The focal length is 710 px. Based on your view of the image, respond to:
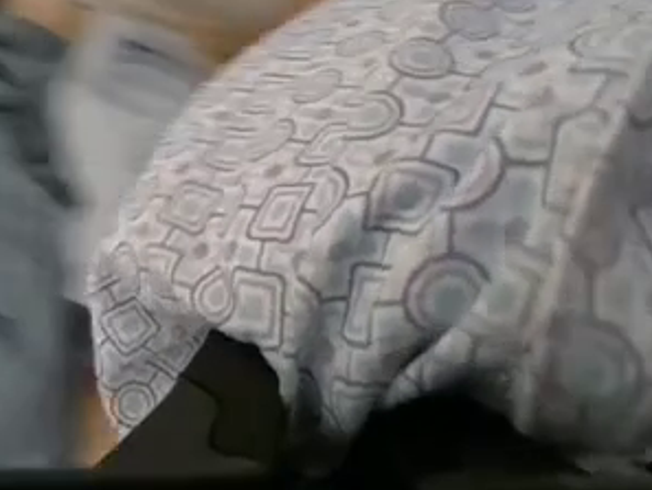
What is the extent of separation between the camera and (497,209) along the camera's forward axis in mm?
79

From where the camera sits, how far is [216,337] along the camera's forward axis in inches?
3.43

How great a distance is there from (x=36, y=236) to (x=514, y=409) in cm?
40.7

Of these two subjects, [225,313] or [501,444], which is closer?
[501,444]

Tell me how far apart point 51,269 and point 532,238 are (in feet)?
1.33

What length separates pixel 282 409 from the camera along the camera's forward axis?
0.07m

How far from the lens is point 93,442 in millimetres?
457

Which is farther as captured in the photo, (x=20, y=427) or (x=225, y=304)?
(x=20, y=427)

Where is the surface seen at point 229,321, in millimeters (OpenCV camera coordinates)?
(-12, 9, 86)

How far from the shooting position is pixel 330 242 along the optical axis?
0.08m

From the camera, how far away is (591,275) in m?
0.08

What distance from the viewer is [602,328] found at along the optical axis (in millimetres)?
78

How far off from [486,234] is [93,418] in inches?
17.06

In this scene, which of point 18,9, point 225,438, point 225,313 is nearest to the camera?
point 225,438

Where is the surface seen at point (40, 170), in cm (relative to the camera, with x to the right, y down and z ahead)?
(-18.5, -4.8, 43.9)

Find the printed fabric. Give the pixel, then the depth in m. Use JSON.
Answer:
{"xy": [512, 176], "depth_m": 0.079}

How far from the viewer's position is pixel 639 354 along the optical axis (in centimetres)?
7.8
